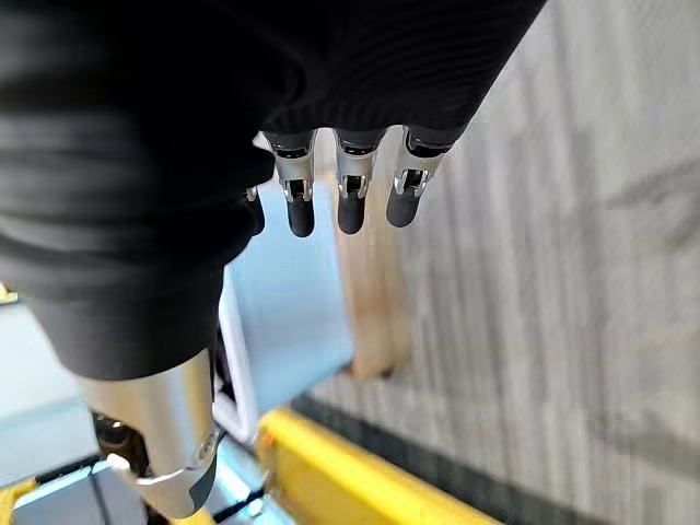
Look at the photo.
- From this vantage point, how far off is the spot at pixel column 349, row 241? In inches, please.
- roughly 24.1 in
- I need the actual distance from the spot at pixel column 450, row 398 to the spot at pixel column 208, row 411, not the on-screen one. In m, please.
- roughly 0.681 m
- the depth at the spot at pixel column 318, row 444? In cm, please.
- roughly 83.6 cm
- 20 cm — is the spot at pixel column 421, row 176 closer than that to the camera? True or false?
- true
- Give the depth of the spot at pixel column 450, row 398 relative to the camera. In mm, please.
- roughly 675 mm
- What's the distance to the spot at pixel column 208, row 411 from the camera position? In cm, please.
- roughly 7.8 cm
